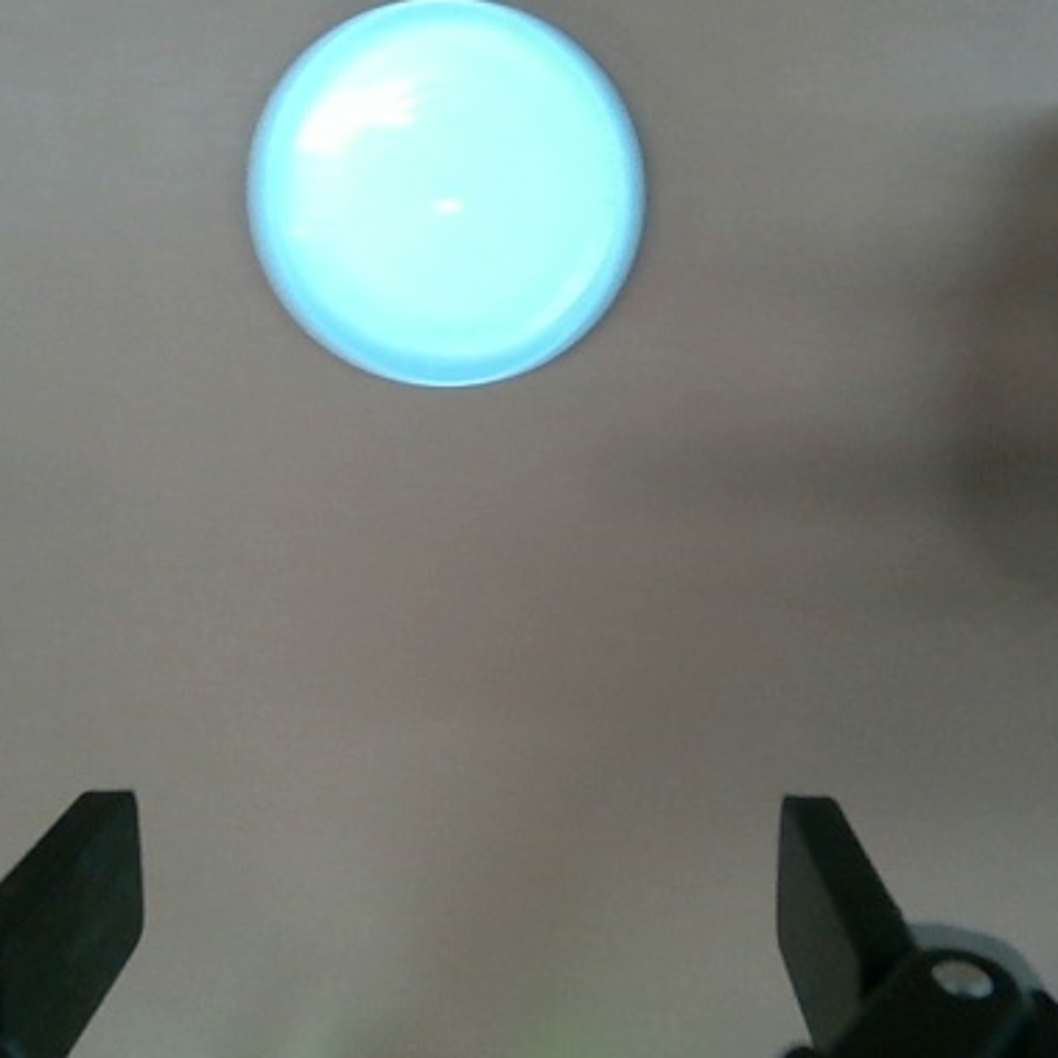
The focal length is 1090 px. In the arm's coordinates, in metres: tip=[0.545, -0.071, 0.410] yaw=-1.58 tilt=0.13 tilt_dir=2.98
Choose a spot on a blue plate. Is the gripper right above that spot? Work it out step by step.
Blue plate: pixel (446, 160)
Where the gripper would land: (521, 394)
Offset right in the image ≈ -0.034 m
Offset up in the image ≈ 0.119 m
Image right, in the arm's axes = (cos(yaw), sin(yaw)) = (cos(-1.58), sin(-1.58)) = (-0.009, -1.000)
Image up, in the arm's axes = (-sin(yaw), cos(yaw)) = (1.000, -0.009)
Move = offset right · image right + offset up · image up = -0.034 · (-0.009, -1.000) + 0.119 · (1.000, -0.009) = (0.119, 0.033) m
Goal = tip + move = (0.545, -0.071) + (0.119, 0.033) = (0.664, -0.038) m
Distance to move = √(0.119² + 0.033²) = 0.123 m
Lined up (within 0.02 m)? 0.123 ≥ 0.02, so no
